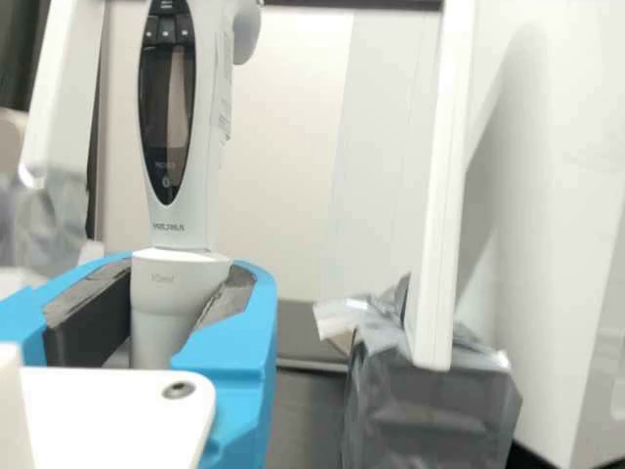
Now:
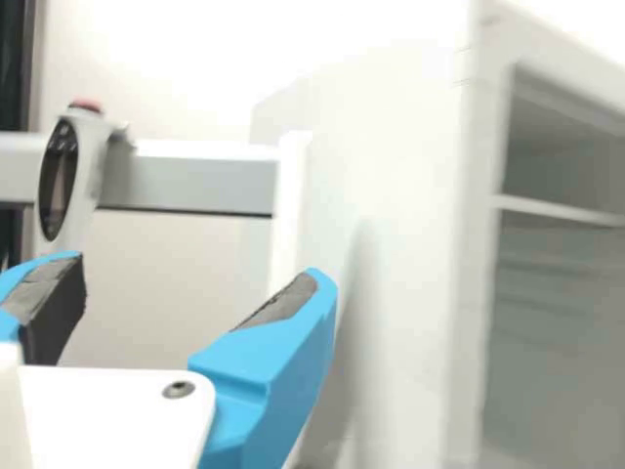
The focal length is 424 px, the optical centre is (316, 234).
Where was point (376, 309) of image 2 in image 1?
[534, 117]
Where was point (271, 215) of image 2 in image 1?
[440, 6]
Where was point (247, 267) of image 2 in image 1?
[347, 136]
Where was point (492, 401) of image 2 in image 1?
hidden
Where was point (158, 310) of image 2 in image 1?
[224, 220]
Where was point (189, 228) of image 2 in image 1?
[256, 140]
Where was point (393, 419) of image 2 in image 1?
[550, 219]
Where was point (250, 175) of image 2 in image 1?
out of view
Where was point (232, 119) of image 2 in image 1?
[302, 26]
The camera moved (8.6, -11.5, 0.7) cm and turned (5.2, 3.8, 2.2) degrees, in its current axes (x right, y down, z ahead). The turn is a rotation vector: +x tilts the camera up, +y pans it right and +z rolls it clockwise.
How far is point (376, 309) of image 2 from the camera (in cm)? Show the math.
In image 1: (534, 117)
Lens distortion: small
Without the rotation = (534, 117) rotated by (-5.2, -3.8, -2.2) degrees = (492, 153)
Disparity in y = 153 − 309 = -156 px
Pixels from centre = 153 − 234 = -81 px
Depth = (focal length × move down − pixels from centre × move ahead) ÷ disparity = (424 × (-11.5) − (-81) × 0.7) ÷ (-156) = (-4876 − (-56.7)) ÷ (-156) = -4819.3 ÷ (-156) = 30.9 cm
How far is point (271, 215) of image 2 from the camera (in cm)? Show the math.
In image 1: (440, 6)
Lens distortion: small
Without the rotation = (440, 6) rotated by (-5.2, -3.8, -2.2) degrees = (398, 53)
Disparity in y = 53 − 215 = -162 px
Pixels from centre = 53 − 234 = -181 px
Depth = (focal length × move down − pixels from centre × move ahead) ÷ disparity = (424 × (-11.5) − (-181) × 0.7) ÷ (-162) = (-4876 − (-126.7)) ÷ (-162) = -4749.3 ÷ (-162) = 29.3 cm
